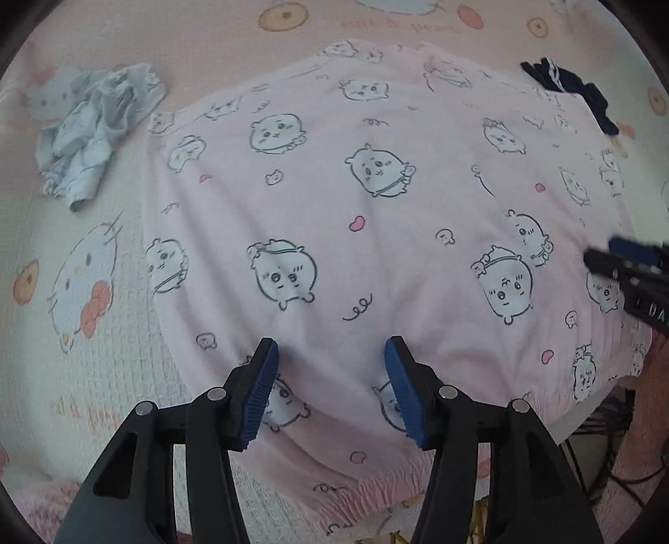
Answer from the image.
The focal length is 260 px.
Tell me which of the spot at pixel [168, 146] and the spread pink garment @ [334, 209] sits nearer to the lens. spread pink garment @ [334, 209]
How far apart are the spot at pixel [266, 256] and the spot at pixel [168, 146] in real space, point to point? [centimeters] 16.2
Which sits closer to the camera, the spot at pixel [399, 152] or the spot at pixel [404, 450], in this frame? spot at pixel [404, 450]
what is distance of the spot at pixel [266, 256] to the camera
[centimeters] 13.5
